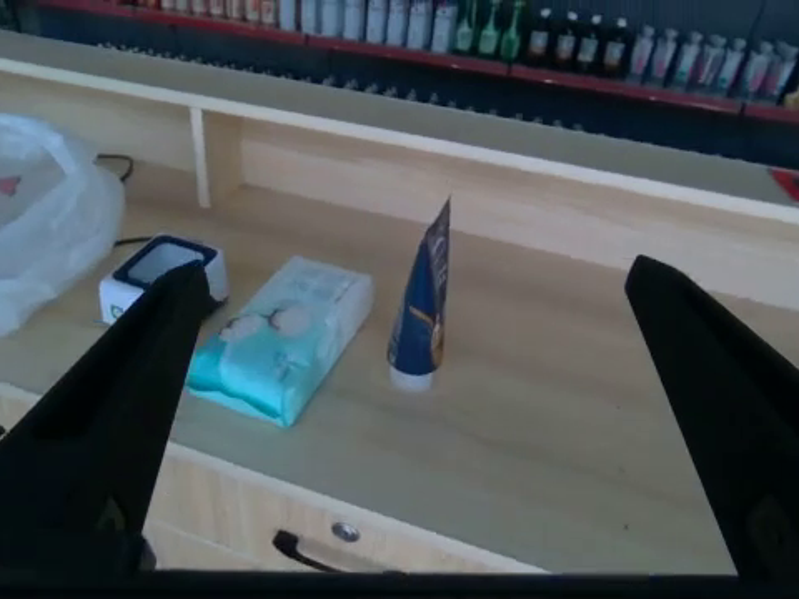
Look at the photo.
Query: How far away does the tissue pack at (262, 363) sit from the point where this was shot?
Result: 49.5 centimeters
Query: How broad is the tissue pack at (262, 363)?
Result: 10.6 centimeters
